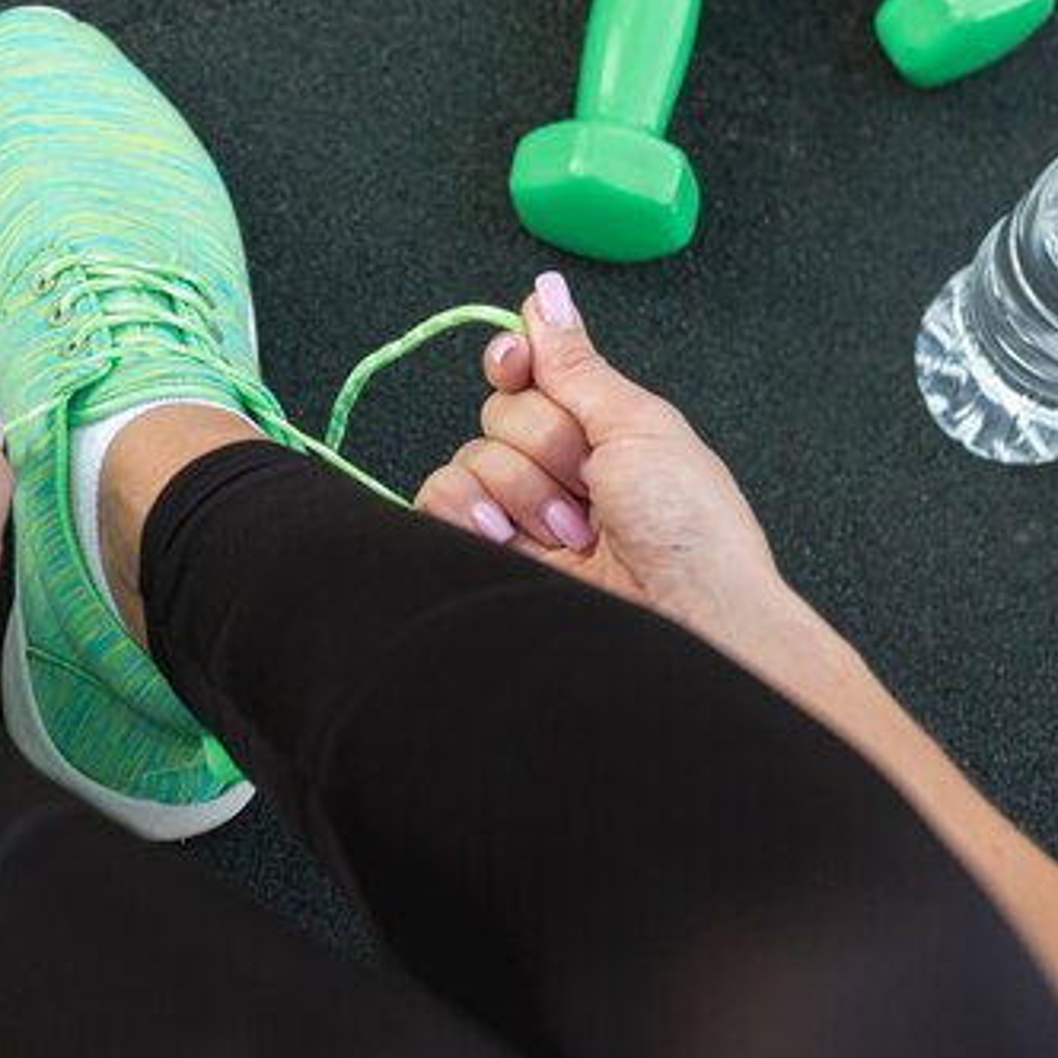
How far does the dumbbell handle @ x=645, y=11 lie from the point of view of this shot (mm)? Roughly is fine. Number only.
881
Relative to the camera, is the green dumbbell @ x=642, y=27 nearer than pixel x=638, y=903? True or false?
false
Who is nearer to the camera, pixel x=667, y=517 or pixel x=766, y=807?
pixel x=766, y=807
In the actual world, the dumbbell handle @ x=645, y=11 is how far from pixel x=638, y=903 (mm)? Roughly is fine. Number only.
391
